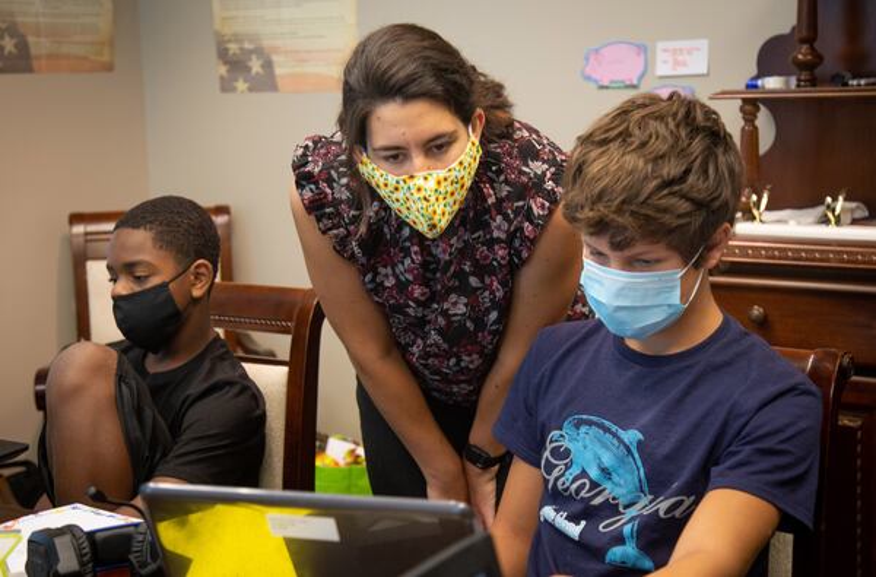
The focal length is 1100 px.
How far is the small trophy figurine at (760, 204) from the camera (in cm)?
248.2
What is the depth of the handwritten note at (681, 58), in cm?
286.3
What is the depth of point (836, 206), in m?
2.414
